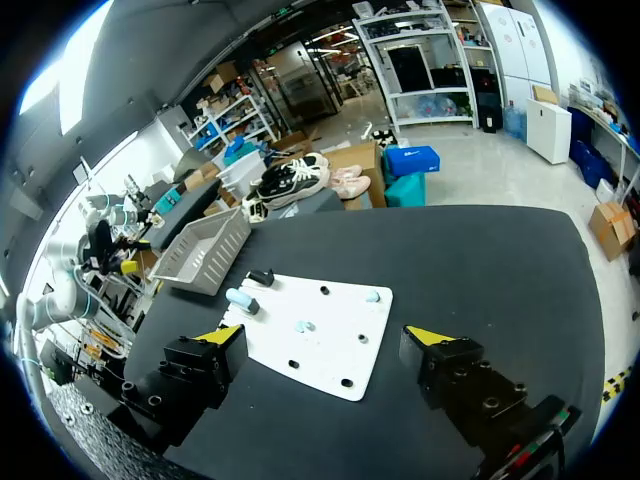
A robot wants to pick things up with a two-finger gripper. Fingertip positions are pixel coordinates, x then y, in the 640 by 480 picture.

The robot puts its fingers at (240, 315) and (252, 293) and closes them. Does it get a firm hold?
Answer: Yes

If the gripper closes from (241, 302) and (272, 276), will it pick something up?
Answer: No

